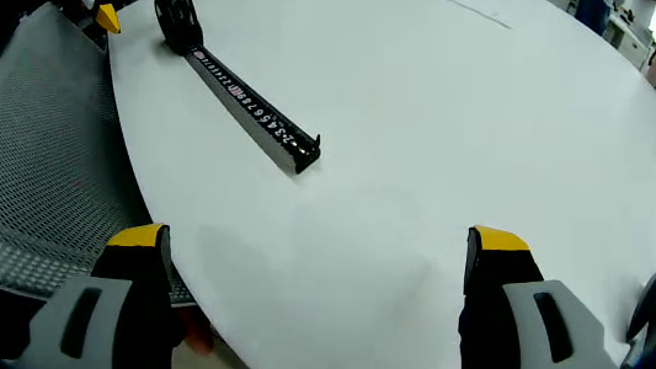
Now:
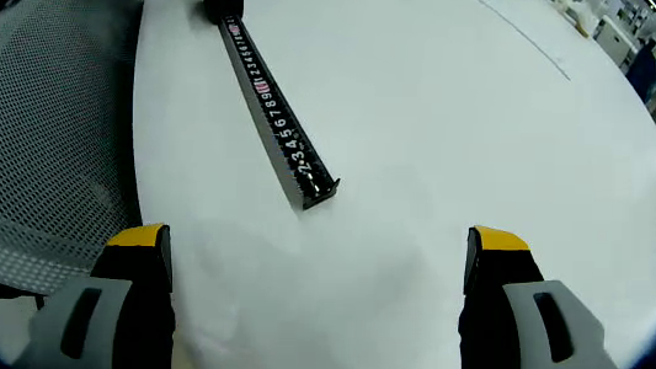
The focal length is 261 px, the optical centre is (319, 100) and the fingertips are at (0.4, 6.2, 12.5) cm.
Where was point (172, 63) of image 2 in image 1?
[150, 90]
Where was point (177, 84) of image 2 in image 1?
[159, 105]
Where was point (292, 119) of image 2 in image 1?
[268, 107]
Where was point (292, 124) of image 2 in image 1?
[269, 111]
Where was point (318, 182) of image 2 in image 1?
[303, 146]
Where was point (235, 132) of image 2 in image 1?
[221, 132]
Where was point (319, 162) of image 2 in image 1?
[299, 131]
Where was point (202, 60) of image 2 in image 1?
[175, 83]
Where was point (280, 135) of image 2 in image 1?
[261, 121]
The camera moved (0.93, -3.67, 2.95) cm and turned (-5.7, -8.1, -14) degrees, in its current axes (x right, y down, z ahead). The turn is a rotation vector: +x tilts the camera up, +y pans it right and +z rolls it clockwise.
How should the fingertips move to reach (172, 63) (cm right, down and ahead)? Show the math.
In image 1: (150, 90)
Lens distortion: too large to triangulate
Estimated depth ≈ 23.3 cm
Right of the camera ≈ -14.9 cm
Down from the camera ≈ -3.7 cm
From the fingertips = (right, down, depth) - fingertips = (-14.9, -3.7, 23.3) - (0.4, 6.2, 12.5) = (-15.3, -9.9, 10.8) cm
Between the fingers? no
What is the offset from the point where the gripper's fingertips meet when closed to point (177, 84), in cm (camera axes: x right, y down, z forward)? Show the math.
In image 1: (159, 105)
Lens distortion: large, but it mostly cancels out here
Without the rotation = (159, 105) rotated by (5.7, 8.1, 14) degrees = (211, 48)
Disparity in y = 48 - 84 = -36 px
Pixels from centre = 48 - 100 = -52 px
Depth = (focal length · move down - pixels from centre · move ahead) / disparity = (261 · (-3.67) - (-52) · 2.95) / (-36) = (-957.87 - (-153.4)) / (-36) = -804.47 / (-36) = 22.3 cm
Right of the camera ≈ -13.5 cm
Down from the camera ≈ -1.5 cm
From the fingertips = (right, down, depth) - fingertips = (-13.5, -1.5, 22.3) - (0.4, 6.2, 12.5) = (-13.9, -7.7, 9.8) cm
Between the fingers? no
